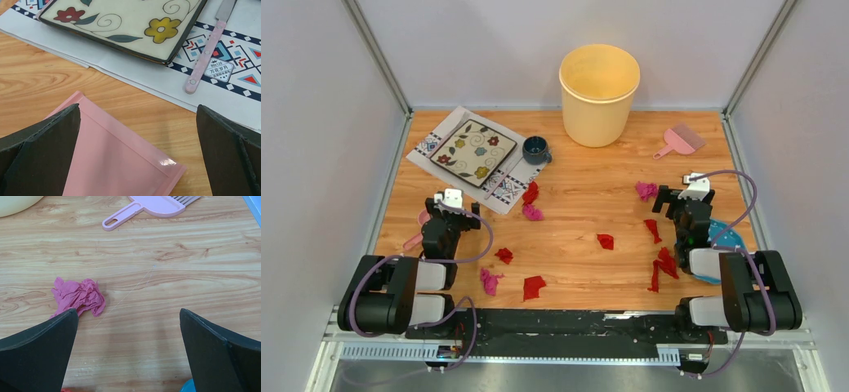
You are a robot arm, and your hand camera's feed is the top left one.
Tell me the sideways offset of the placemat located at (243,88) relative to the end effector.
right: 11.5 centimeters
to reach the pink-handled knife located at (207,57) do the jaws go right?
yep
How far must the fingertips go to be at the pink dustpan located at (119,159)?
7.8 centimeters
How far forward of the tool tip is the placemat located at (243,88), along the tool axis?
5.8 centimeters
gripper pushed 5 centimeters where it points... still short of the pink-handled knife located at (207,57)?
yep
